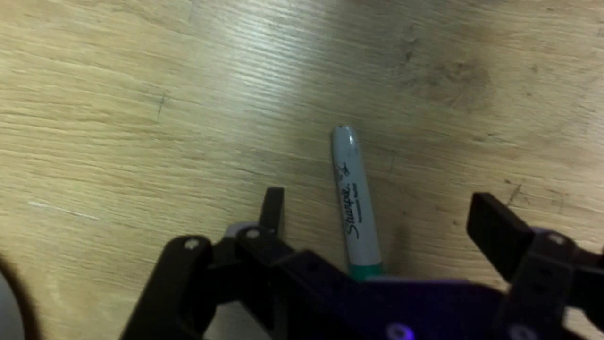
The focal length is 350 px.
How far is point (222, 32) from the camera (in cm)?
22.0
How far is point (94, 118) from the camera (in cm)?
21.4
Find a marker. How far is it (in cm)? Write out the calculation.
Location: (365, 268)
Endpoints: (340, 204), (370, 200)
Span in the image = √((370 - 340)² + (204 - 200)²) = 30 px
Real span ≈ 1.9 cm
Distance = focal length × real span / span in the image = 350 × 1.9 / 30 = 22.2 cm
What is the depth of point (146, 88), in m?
0.216
